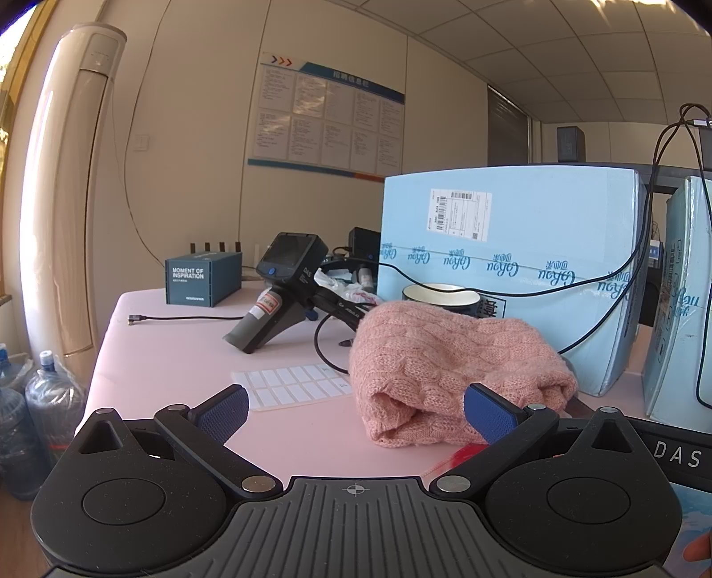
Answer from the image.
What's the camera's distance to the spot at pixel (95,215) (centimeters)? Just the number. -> 126.5
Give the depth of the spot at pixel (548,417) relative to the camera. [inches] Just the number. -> 3.4
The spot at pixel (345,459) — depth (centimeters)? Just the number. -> 22.8
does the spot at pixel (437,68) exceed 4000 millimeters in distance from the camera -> Nope
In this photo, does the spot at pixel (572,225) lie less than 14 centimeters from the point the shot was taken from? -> Nope
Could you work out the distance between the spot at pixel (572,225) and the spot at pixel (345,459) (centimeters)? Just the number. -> 36.2
